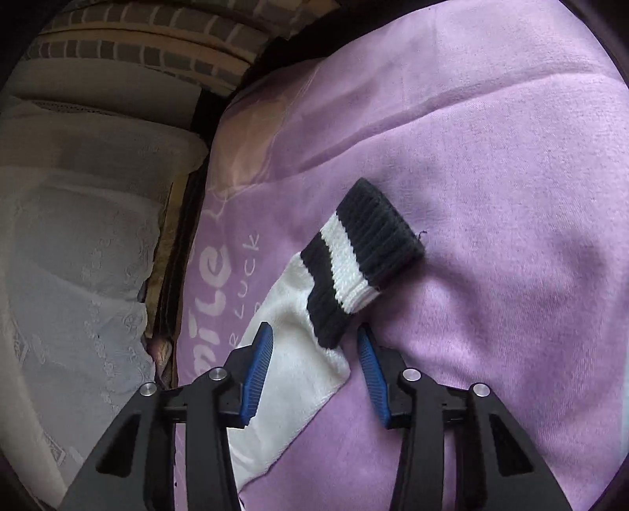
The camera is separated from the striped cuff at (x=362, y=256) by 9 centimeters.
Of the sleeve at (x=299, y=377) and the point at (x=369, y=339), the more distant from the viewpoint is the sleeve at (x=299, y=377).
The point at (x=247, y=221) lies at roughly 24 centimeters from the camera.
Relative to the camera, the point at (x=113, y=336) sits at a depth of 42 centimeters.
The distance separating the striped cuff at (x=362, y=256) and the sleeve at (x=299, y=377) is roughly 9 centimeters.
